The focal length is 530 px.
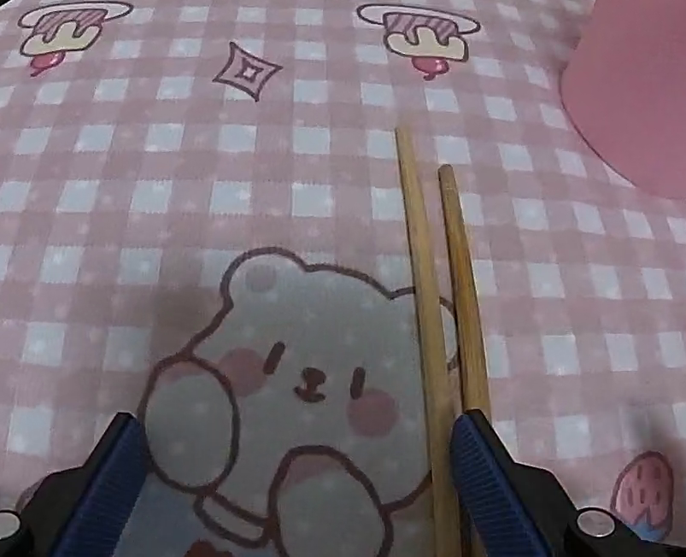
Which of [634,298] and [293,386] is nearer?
[293,386]

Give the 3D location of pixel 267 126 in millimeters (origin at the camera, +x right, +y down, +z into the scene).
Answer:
(-24, -50, 169)

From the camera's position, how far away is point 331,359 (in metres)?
0.135

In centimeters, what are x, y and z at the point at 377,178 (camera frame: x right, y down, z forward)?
(1.1, -3.2, 16.5)

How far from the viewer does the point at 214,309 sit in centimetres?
13.7

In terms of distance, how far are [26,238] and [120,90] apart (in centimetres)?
6.7

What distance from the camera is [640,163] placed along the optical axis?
178mm

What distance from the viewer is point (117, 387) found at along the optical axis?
4.83 inches

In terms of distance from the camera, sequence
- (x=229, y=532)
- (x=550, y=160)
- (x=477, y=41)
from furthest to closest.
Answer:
(x=477, y=41), (x=550, y=160), (x=229, y=532)

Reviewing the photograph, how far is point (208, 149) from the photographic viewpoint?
0.162 metres

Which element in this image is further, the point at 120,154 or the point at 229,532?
the point at 120,154

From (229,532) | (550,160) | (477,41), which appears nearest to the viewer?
(229,532)

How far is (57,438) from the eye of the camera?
114mm

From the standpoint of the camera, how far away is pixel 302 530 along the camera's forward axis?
11.4 centimetres

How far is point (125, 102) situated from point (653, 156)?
19.5 centimetres

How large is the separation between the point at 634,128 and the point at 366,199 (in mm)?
108

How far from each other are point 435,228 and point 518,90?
85 millimetres

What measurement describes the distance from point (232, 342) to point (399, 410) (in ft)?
0.151

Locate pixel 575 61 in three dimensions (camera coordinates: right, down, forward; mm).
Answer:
(97, -89, 191)

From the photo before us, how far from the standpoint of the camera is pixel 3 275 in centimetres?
13.1

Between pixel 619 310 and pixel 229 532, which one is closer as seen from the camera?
pixel 229 532

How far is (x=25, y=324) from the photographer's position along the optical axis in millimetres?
126

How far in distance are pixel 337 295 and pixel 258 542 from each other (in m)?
0.068
